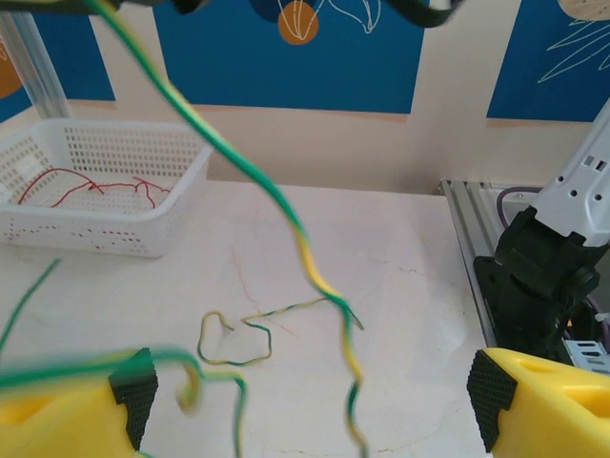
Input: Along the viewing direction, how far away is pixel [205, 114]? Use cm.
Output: 67.2cm.
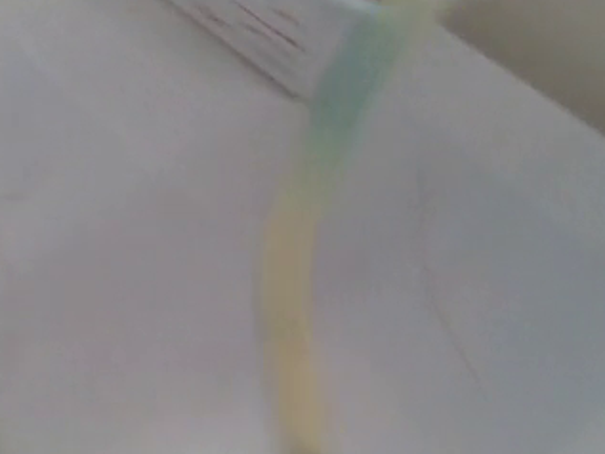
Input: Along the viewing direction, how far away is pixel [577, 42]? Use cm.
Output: 70.5cm.
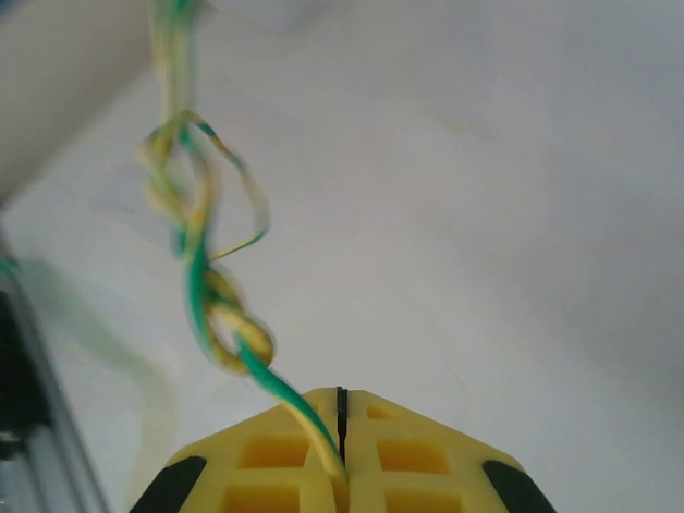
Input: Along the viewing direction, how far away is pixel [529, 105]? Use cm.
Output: 34.6cm.
